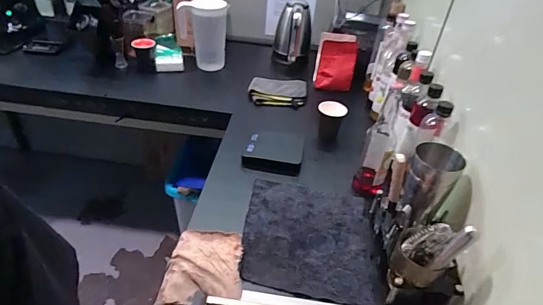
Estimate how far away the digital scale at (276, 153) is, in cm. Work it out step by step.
Edges: (243, 151), (302, 161)
Physical size ≈ 16.3 cm
Apparent size = √((302 - 243)² + (161 - 151)²) = 60 px
Focal length ≈ 360 px
Distance from the camera = focal length · physical size / apparent size = 360 · 16.3 / 60 = 97.8 cm
